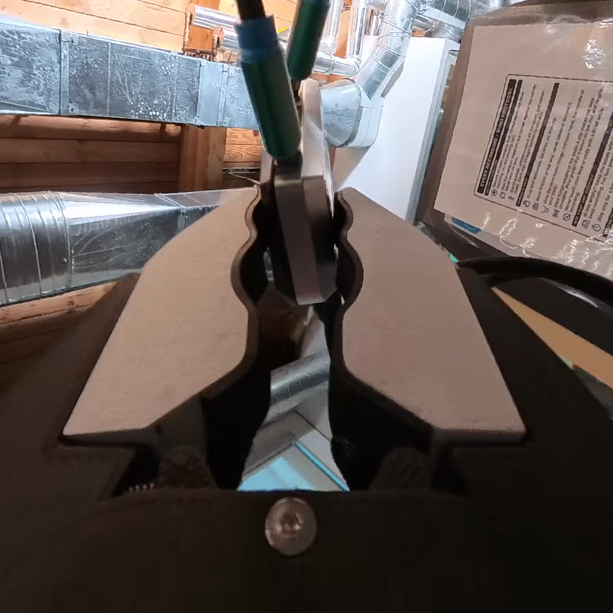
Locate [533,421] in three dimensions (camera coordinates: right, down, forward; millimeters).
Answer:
(34, 16, 69)

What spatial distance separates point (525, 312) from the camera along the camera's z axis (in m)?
0.440

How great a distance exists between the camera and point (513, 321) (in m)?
0.083

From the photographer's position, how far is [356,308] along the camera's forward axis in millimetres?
86

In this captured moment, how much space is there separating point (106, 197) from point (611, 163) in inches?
77.81

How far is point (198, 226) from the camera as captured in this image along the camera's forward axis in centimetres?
10.6

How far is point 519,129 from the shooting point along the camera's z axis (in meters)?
0.402

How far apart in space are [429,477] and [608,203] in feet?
1.258

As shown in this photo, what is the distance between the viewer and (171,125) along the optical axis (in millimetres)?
2577

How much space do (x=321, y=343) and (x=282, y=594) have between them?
12.860 ft

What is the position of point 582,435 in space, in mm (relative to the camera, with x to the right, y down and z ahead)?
(40, 18, 68)

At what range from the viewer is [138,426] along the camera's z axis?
0.069 meters

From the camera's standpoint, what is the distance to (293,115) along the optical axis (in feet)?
0.326

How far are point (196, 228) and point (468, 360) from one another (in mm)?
68

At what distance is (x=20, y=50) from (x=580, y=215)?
1.849 m

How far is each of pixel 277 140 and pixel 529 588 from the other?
9.2 cm

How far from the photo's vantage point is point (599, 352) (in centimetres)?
38.4

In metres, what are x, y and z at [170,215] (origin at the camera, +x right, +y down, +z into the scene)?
(-0.664, -0.463, 2.070)
